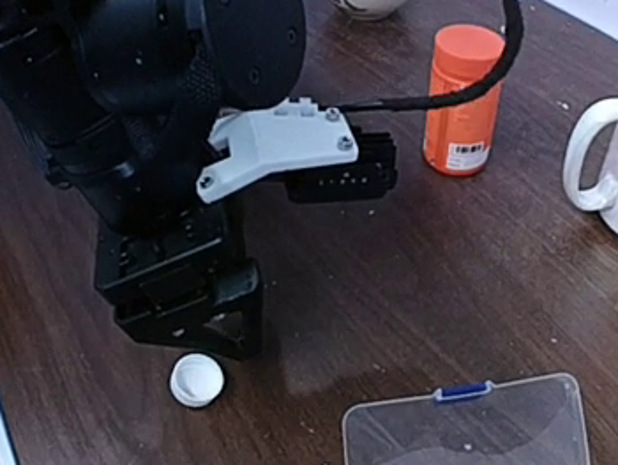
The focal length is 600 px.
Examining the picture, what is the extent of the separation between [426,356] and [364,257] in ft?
0.286

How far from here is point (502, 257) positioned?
40.4 centimetres

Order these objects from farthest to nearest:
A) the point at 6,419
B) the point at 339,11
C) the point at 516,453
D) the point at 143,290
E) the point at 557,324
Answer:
1. the point at 339,11
2. the point at 557,324
3. the point at 6,419
4. the point at 516,453
5. the point at 143,290

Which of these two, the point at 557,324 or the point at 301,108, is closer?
the point at 301,108

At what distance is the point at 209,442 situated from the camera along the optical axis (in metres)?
0.319

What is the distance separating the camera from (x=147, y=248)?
0.250 meters

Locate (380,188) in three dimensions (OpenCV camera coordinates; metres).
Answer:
(0.034, -0.021, 0.282)

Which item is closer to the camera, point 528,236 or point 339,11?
point 528,236

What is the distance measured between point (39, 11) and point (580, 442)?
324 millimetres

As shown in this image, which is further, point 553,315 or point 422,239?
point 422,239

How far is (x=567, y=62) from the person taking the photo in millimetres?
579

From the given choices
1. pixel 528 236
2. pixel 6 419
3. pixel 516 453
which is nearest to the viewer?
pixel 516 453

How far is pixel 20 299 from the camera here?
388 millimetres

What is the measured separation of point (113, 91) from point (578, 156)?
0.994ft

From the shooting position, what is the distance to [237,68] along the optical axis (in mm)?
166

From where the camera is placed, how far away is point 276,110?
27.5 cm

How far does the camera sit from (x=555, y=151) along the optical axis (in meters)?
0.481

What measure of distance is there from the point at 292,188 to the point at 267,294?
13.1cm

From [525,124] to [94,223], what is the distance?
37.4cm

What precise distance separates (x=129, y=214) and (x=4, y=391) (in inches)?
7.20

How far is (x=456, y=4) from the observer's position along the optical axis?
0.677m

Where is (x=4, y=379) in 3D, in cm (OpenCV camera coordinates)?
(-19.3, 9.7, 34.3)

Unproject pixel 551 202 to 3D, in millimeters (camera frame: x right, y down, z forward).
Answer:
(188, -21, 438)
